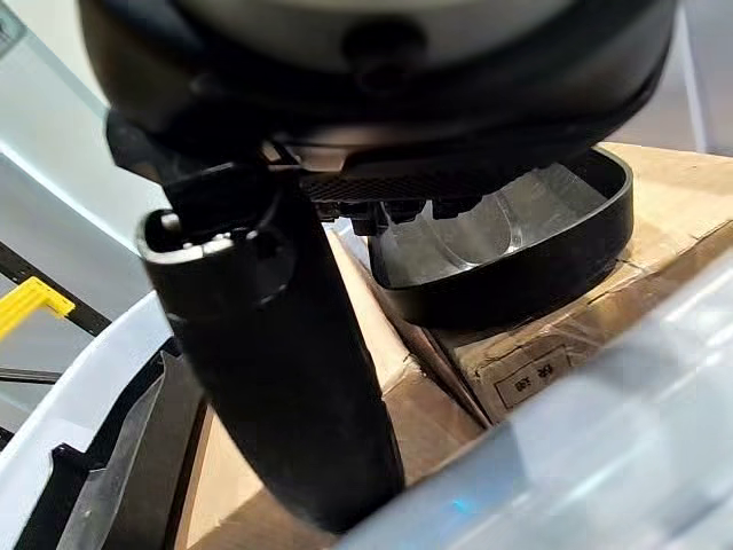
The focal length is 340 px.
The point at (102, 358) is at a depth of 0.389 m.
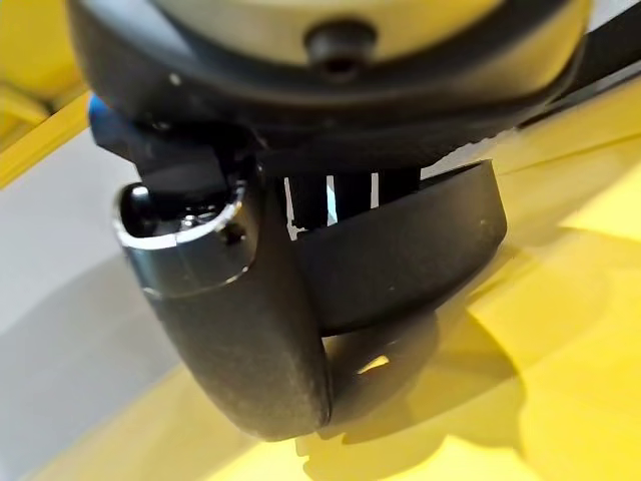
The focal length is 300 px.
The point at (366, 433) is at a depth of 0.105 m.
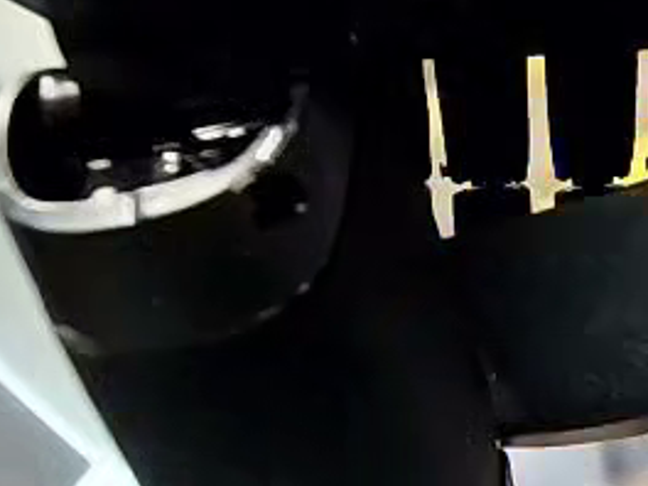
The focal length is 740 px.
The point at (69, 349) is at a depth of 0.078 m.
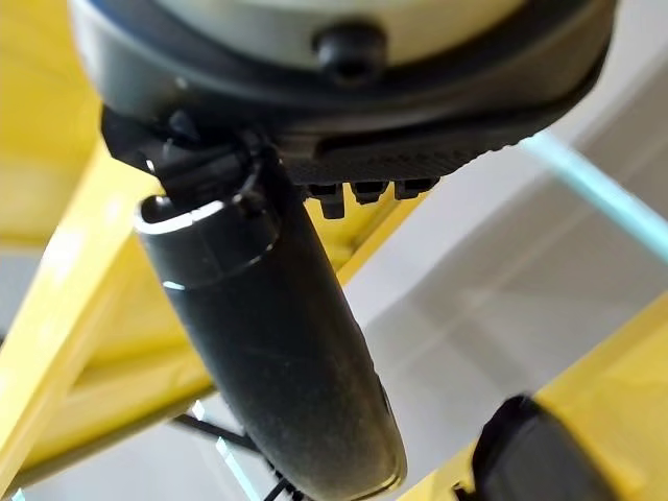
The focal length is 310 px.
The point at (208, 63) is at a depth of 0.046 m.
